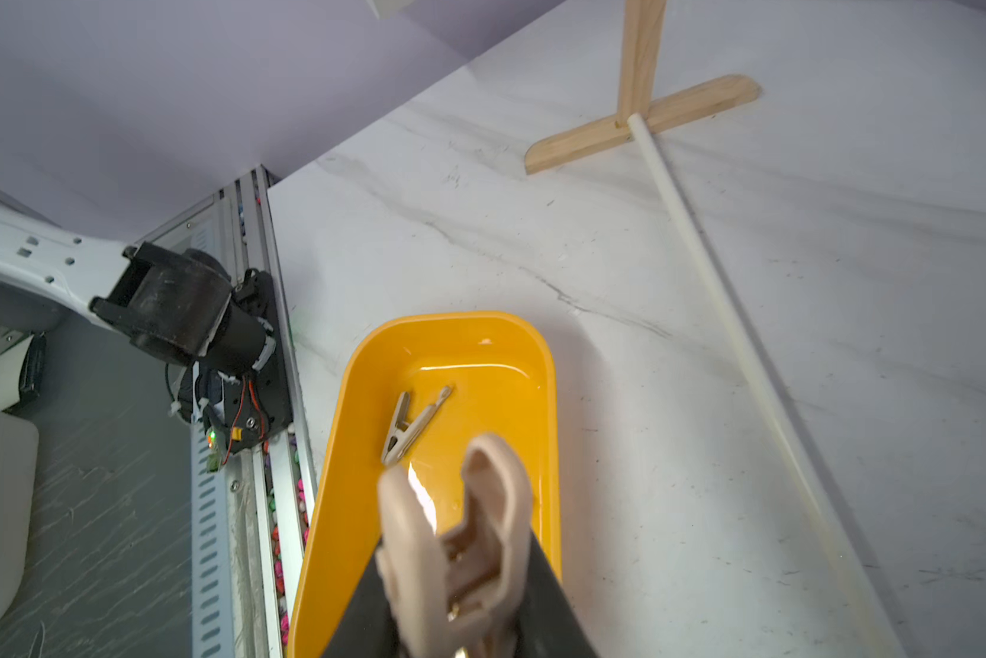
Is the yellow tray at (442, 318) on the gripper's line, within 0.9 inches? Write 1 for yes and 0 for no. 0
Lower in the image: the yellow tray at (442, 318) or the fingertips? The fingertips.
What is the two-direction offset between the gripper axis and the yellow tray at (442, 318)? Left 1.0 centimeters, then down 5.7 centimeters.
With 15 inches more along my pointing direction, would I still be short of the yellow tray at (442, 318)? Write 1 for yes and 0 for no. 0
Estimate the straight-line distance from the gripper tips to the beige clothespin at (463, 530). Approximately 1.2 centimeters.
